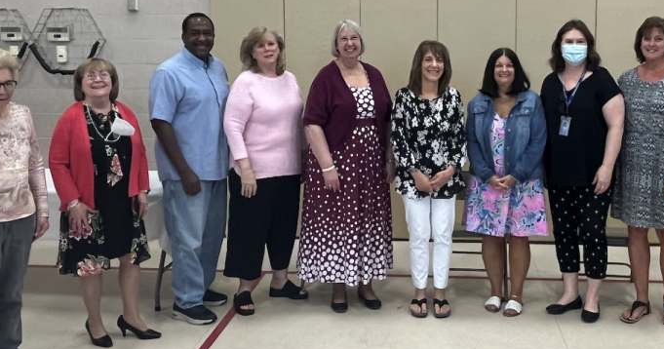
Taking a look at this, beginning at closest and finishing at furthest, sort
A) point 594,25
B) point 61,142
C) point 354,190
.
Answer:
point 61,142 → point 354,190 → point 594,25

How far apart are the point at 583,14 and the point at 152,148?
138 inches

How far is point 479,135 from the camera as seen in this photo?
340 centimetres

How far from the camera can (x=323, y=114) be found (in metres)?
3.36

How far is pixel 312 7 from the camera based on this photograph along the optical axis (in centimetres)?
510

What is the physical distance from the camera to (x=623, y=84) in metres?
3.32

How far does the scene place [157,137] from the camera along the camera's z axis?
3384 mm

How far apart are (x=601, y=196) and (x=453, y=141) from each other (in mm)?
778

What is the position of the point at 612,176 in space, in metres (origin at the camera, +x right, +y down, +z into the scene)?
(1.43, 0.01, 3.33)

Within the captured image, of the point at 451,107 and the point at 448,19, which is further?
the point at 448,19

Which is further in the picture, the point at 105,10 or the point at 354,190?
the point at 105,10

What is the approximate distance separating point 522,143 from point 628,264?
1.13m

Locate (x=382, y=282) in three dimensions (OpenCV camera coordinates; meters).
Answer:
(0.32, 0.68, 4.17)

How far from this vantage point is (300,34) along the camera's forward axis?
5131 millimetres

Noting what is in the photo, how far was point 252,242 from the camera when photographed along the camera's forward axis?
3534 millimetres

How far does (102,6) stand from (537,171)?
374 cm

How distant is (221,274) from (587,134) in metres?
2.45

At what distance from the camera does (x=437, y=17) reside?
5.01 metres

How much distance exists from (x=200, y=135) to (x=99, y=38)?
246 centimetres

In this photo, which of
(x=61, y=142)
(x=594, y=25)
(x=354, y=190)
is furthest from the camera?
(x=594, y=25)

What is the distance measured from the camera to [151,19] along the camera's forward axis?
5.35 m

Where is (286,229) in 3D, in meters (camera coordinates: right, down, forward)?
(-0.25, 0.30, 3.62)

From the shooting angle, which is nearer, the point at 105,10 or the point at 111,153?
the point at 111,153
